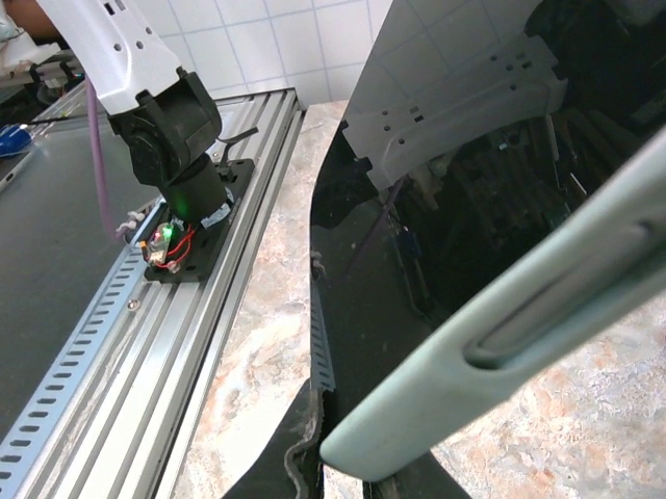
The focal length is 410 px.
**How much distance separates the camera from point (237, 86)?
A. 142.0 cm B. 67.9 cm**
B

**How far is point (496, 472) to the rail at (156, 343)?
A. 7.8 cm B. 27.8 cm C. 14.7 cm**
B

**depth of the phone case at (520, 333)
A. 9.4 cm B. 4.8 cm**
B

**At what distance from the camera does point (488, 365) appear?
A. 5.1 cm B. 8.3 cm C. 22.4 cm D. 13.7 cm**
A

